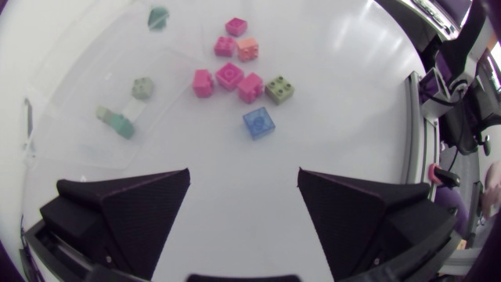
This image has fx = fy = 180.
Query: In terms of width, is the light green brick at (279, 89) larger than 2 centimetres? (Y/N)
Result: Y
Query: Would the blue brick at (258, 121) be narrow enough for fingers opened to 5 centimetres? (Y/N)
Result: Y
Query: Hey, the place where the blue brick at (258, 121) is: how would the light green brick at (279, 89) have to move to get there, in the camera's left/right, up/down and forward/back? (Unit: centimeters) Positive means right and up and forward.
Result: [-3.0, -4.4, -1.3]
